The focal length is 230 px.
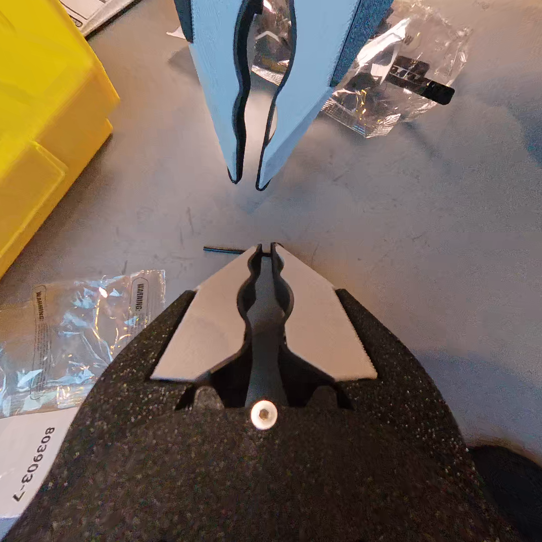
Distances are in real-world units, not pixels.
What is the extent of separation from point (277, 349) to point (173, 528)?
11.7 cm

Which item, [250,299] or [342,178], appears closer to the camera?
[250,299]

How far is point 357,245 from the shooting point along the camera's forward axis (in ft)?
0.568

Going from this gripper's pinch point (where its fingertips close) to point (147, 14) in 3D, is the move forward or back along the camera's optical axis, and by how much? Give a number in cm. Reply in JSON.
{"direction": "forward", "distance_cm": 6.2}

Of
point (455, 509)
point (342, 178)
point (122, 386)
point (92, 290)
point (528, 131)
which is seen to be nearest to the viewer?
point (455, 509)

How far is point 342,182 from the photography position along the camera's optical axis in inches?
7.28

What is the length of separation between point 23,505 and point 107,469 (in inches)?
4.74

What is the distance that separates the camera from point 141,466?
0.044m

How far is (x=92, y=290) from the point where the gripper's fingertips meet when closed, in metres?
0.123

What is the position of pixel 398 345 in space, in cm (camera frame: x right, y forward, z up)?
(4.1, 7.3, -2.4)

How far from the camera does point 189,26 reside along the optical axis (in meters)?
0.094

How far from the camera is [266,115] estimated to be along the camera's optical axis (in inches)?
7.67

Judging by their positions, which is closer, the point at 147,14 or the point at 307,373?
the point at 307,373

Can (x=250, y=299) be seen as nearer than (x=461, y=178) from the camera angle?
Yes

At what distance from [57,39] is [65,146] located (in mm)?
56

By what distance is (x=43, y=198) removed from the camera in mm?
137

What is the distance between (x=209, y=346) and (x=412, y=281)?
0.517 feet

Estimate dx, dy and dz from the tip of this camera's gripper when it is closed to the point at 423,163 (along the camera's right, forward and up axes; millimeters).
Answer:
(129, 40, 76)

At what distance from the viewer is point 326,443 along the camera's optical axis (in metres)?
0.047

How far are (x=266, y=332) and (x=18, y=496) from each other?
138 millimetres

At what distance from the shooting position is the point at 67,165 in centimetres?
14.4

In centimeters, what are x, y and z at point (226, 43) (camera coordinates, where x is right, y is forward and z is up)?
(-1.9, 9.6, 9.6)

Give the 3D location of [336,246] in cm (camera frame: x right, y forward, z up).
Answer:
(4.9, 17.2, 1.9)

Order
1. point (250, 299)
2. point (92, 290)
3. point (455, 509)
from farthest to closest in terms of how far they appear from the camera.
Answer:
point (92, 290) → point (250, 299) → point (455, 509)

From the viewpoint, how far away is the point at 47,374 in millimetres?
138

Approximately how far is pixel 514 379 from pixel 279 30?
30.9cm

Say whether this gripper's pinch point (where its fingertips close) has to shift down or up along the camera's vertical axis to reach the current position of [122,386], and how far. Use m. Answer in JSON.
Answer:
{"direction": "down", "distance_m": 0.045}
